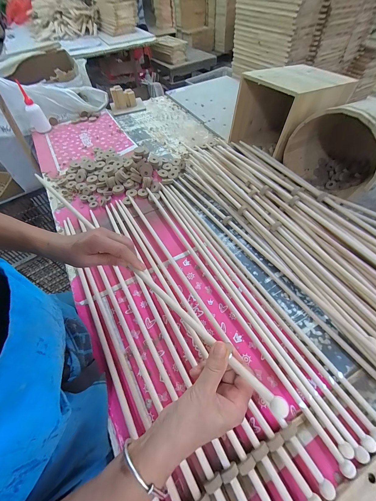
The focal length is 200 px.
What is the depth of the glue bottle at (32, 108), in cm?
86.5
